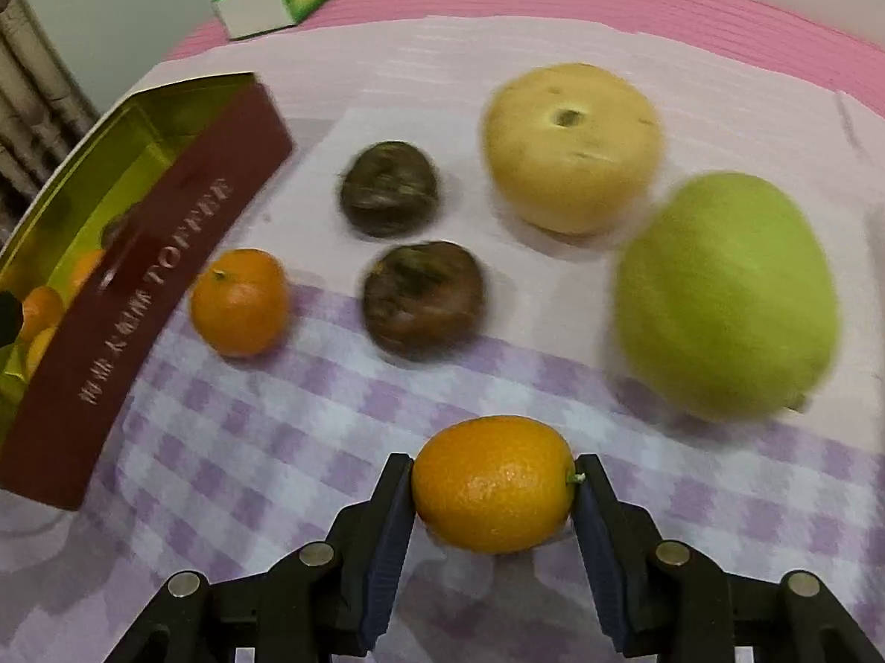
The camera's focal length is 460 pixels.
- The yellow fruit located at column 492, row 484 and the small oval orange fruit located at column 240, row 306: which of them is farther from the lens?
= small oval orange fruit
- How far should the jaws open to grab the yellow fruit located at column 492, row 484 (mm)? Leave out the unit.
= 38
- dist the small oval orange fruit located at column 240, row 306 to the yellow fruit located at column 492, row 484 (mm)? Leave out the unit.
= 104
